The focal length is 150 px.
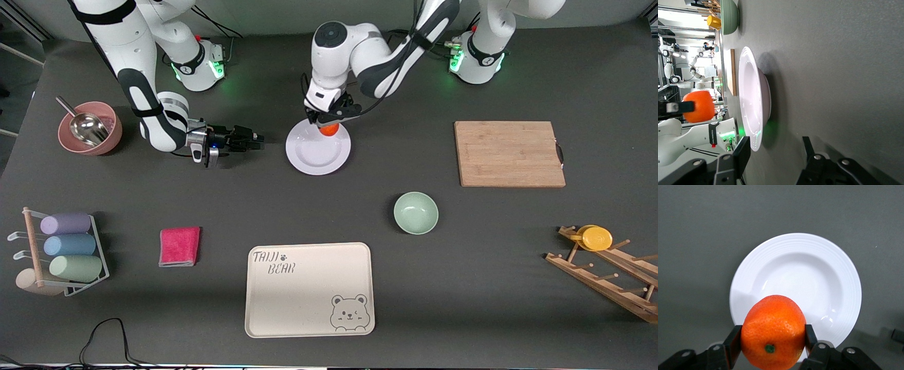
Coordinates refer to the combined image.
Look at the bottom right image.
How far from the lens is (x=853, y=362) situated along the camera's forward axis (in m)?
0.092

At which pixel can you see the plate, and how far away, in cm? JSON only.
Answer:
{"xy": [806, 279], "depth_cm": 27.2}

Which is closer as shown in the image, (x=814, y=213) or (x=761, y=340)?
(x=761, y=340)

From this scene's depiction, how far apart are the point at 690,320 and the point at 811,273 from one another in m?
0.236

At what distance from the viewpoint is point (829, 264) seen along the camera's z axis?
0.255 metres

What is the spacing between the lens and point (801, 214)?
26.8cm

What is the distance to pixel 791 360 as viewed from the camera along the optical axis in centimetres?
13.2

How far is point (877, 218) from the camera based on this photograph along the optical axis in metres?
0.274

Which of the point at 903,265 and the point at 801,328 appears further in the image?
the point at 903,265

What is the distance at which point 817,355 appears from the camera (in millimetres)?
100

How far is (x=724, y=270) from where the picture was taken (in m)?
0.274

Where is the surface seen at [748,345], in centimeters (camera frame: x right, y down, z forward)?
(-2.8, 5.8, 13.0)

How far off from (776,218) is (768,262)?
0.082 m

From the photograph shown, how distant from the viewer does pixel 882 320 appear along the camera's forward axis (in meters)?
0.296

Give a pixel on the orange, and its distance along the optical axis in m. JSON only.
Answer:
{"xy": [773, 332], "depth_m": 0.125}

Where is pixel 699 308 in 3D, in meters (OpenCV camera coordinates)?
(-0.149, 0.057, 0.280)

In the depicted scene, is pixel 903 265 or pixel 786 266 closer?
pixel 786 266

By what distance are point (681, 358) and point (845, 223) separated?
0.955ft

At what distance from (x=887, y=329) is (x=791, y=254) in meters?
0.248
